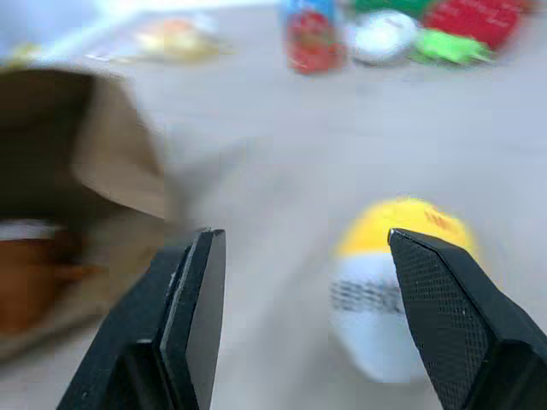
viewer distance to pixel <424, 31> - 34.3 cm
nearer to lens (pixel <457, 23> / pixel <389, 307>) - Pixel <389, 307>
camera range to pixel <350, 38> - 37.0 cm
depth at pixel <403, 268> - 9.5 cm
